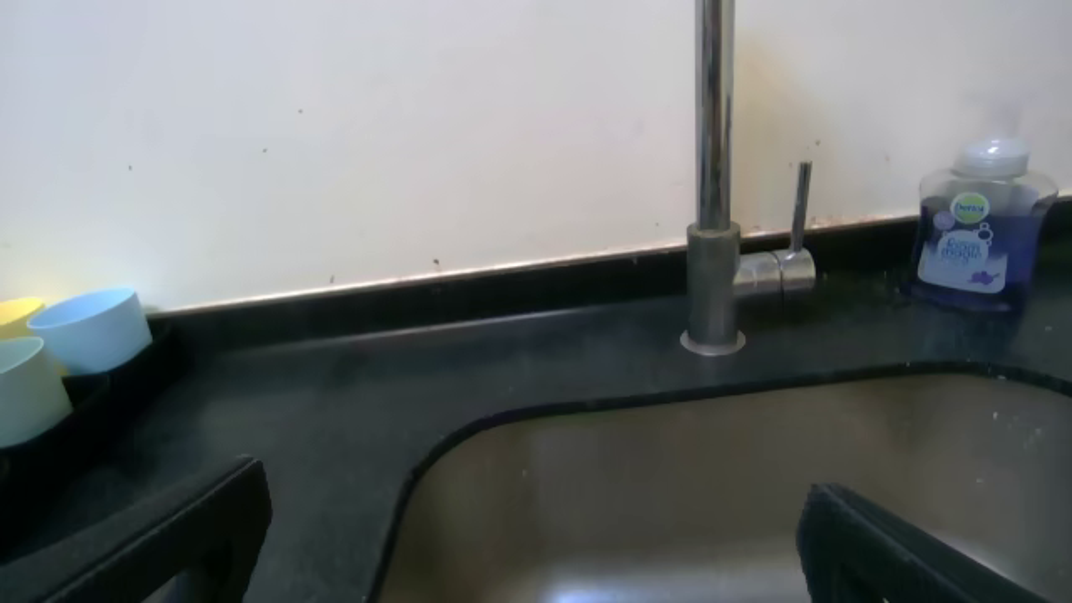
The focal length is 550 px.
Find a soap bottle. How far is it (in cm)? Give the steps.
Position in the image: (989, 200)
Edges: (976, 308), (993, 139)
Size in pixels = sqrt((993 - 976)**2 + (308 - 139)**2) = 170 px
Physical size ~ 12.6 cm
Depth = focal length * physical size / size in pixels = 550 * 12.6 / 170 = 40.8 cm
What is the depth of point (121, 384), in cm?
45.3
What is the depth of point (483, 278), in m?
0.508
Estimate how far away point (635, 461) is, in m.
0.410
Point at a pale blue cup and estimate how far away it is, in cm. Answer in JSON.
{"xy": [91, 327], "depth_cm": 45.1}
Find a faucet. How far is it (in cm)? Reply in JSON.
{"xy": [773, 273], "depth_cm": 39.4}
